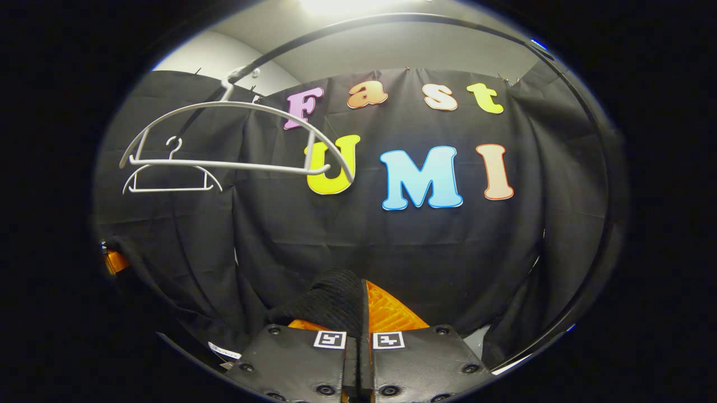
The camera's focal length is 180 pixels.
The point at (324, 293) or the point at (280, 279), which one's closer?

point at (324, 293)

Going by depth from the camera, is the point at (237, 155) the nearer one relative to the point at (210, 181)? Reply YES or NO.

NO

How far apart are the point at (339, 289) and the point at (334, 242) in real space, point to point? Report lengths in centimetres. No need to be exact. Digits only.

67

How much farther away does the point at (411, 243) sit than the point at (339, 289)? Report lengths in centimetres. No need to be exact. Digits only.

58

